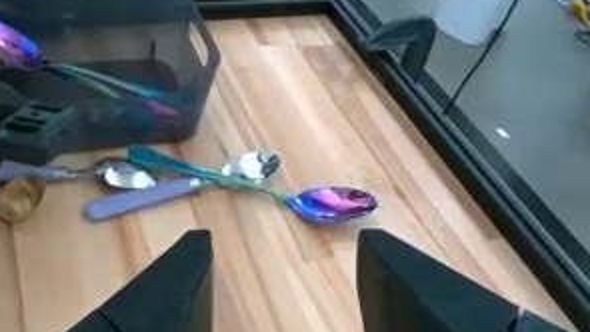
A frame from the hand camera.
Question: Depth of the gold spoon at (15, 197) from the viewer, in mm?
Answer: 468 mm

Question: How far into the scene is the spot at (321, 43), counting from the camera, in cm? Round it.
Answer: 75 cm

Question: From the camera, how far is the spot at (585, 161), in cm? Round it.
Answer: 224 cm

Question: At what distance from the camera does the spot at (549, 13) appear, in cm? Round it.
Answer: 305 cm

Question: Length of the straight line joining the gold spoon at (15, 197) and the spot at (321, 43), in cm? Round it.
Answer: 40 cm

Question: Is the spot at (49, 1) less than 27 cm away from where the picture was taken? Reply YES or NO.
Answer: NO

